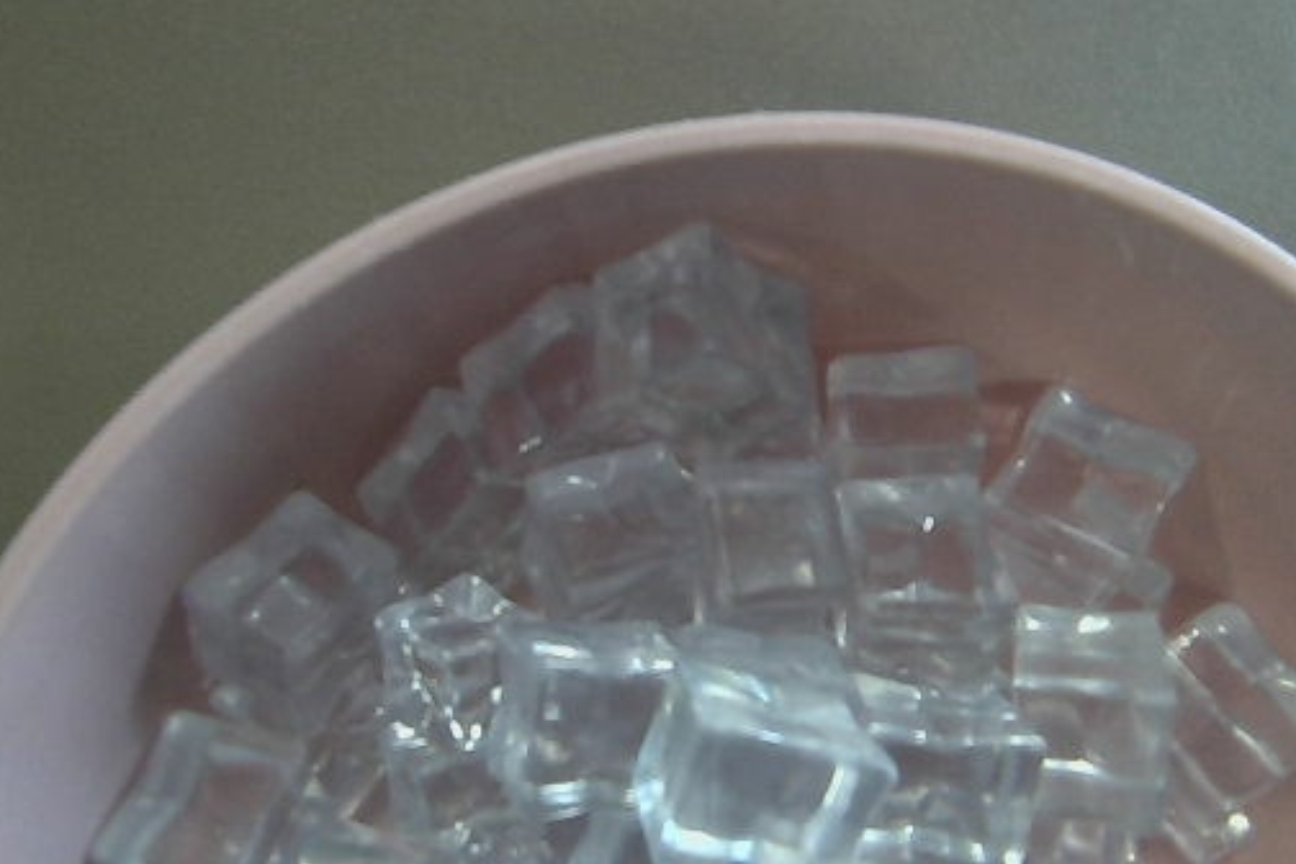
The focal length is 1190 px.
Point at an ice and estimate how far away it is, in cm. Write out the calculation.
Location: (610, 549)
Opposite edges: (525, 533), (695, 533)
Apparent size = 695 − 525 = 170 px
True size ≈ 2.5 cm
Depth = focal length × true size / apparent size = 1190 × 2.5 / 170 = 17.5 cm
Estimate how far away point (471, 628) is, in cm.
17.3
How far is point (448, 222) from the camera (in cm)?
12.0
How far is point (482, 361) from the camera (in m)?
0.169
